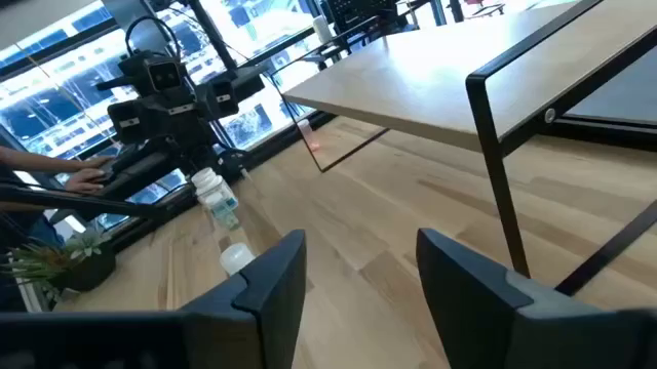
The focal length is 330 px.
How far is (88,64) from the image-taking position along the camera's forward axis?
277.2cm

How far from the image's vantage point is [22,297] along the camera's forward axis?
647 millimetres

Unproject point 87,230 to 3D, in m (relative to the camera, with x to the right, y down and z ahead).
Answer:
(-0.440, 0.080, 0.584)

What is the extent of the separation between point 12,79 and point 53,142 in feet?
1.778

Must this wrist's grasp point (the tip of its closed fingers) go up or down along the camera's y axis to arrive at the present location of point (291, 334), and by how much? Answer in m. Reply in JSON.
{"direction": "down", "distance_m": 0.019}

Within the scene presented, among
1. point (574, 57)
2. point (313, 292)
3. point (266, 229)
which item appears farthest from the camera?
point (266, 229)

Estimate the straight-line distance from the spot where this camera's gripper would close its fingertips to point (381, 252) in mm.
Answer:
253

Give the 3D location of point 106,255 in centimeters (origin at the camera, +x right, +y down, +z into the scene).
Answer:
(-40.7, 12.5, 58.4)

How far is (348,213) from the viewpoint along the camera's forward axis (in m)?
0.440

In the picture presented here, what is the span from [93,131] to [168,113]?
3068 millimetres

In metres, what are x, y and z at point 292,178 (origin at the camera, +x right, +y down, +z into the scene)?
(-0.080, -0.012, 0.610)

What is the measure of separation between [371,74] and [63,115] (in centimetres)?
341.9

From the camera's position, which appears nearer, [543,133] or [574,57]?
[574,57]

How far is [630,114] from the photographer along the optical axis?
0.352m

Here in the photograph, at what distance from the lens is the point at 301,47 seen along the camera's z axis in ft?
11.741

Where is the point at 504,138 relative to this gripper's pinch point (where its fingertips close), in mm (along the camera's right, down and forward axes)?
(72, -41, 52)

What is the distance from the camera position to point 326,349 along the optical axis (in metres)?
0.284

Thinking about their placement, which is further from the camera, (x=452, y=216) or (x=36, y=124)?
(x=36, y=124)

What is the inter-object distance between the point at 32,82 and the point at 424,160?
3.502 meters

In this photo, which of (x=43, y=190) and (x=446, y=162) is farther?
(x=43, y=190)

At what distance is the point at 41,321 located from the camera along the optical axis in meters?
0.035

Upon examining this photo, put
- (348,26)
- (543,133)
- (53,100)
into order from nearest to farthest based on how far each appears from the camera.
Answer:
(543,133) → (348,26) → (53,100)

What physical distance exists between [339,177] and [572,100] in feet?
1.249

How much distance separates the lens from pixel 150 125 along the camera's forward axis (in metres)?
0.504

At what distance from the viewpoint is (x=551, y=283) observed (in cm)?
25.1

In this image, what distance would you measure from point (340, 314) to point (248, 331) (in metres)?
0.274

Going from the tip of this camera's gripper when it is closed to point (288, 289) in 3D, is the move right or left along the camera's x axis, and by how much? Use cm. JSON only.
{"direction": "left", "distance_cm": 2.2}
